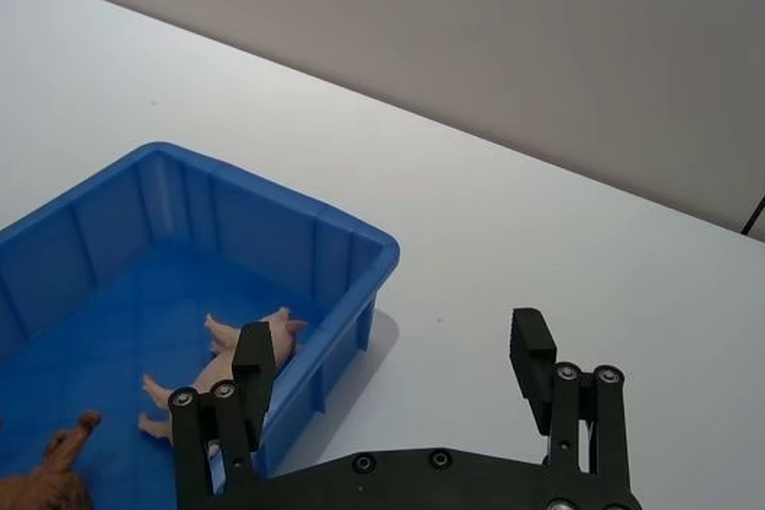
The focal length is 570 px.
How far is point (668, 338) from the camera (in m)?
0.363
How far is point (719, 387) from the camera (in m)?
0.337
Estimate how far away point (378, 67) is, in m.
0.572
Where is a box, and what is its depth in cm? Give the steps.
Location: (335, 251)
Endpoints: (88, 476), (196, 153)
Apparent size = sqrt((196 - 88)**2 + (476 - 153)**2) = 341 px
Physical size ~ 18.0 cm
Distance from the camera = focal length * physical size / apparent size = 570 * 18.0 / 341 = 30.1 cm
